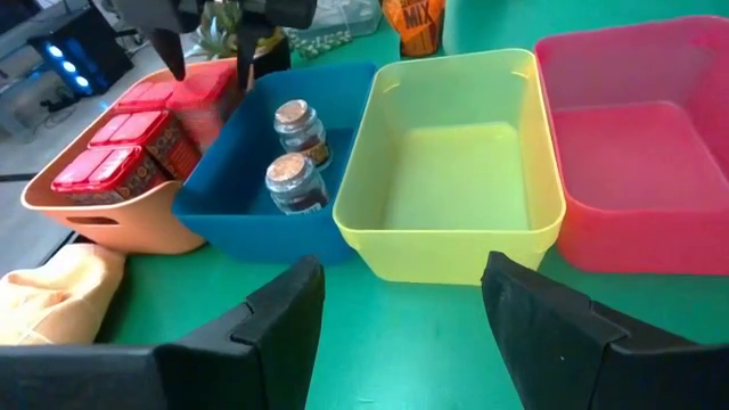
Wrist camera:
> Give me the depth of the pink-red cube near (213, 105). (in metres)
It's 0.328 metres away.
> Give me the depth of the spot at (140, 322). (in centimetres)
It's roughly 29.4 centimetres from the lens.
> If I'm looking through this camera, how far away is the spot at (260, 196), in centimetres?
It's roughly 36.1 centimetres from the lens.
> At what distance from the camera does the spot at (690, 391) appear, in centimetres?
Close to 4.4 centimetres.
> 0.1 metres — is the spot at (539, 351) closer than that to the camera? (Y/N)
Y
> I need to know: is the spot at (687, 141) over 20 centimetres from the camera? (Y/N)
Y
